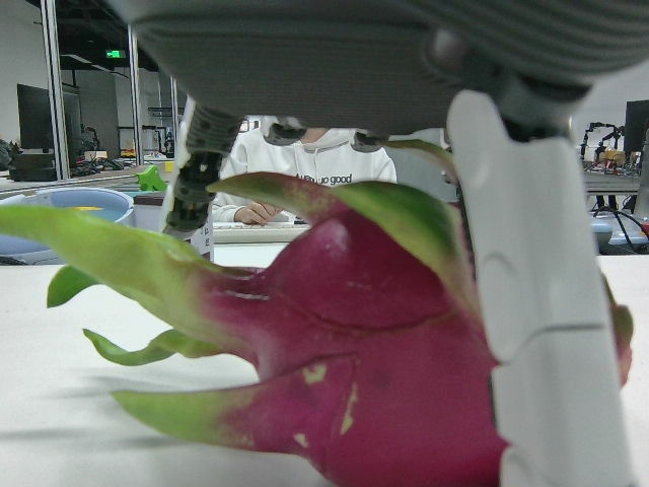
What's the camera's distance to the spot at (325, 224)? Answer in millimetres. 125 millimetres.
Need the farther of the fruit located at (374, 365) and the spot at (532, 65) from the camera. The fruit located at (374, 365).
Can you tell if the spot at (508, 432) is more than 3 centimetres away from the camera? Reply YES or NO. YES.
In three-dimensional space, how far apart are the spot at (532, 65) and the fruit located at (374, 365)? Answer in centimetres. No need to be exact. 7 centimetres.
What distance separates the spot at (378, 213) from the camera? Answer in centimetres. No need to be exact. 10 centimetres.
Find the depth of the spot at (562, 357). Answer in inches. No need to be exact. 3 inches.
